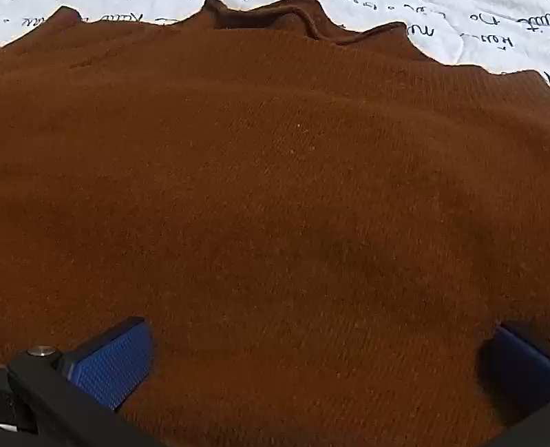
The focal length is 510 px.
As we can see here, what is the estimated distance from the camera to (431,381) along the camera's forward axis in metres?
0.129

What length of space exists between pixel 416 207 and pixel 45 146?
0.531 feet

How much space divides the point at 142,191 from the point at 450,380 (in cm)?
12.4

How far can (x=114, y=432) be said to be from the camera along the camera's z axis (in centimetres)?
6.8

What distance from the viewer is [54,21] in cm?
33.0

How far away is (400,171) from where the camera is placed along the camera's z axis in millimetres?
184

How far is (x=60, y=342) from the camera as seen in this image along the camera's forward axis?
0.143 metres

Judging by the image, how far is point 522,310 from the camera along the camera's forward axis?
14.1 centimetres

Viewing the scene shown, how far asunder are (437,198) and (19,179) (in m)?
0.170

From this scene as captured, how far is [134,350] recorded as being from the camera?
12.4 cm

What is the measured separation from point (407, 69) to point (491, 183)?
0.427ft

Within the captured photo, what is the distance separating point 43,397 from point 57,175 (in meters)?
0.141

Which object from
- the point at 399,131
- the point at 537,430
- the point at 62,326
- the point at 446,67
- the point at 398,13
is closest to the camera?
the point at 537,430

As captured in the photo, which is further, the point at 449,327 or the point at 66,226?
the point at 66,226

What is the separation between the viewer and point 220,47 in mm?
301

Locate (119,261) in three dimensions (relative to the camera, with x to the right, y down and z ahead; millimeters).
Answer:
(-53, 13, 167)

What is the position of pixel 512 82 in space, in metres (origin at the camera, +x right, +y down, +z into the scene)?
(0.131, -0.078, 0.254)

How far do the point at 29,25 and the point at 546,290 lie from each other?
1.372ft

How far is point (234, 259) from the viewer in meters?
0.163

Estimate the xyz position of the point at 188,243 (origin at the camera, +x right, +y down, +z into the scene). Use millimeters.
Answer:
(-29, 7, 168)

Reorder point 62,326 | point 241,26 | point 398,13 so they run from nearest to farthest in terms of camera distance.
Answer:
point 62,326
point 241,26
point 398,13
